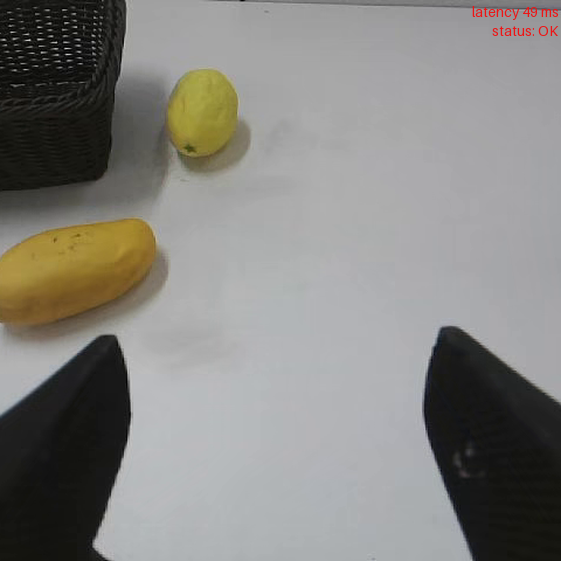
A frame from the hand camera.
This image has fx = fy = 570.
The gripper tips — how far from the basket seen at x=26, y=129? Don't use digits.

thirty-seven centimetres

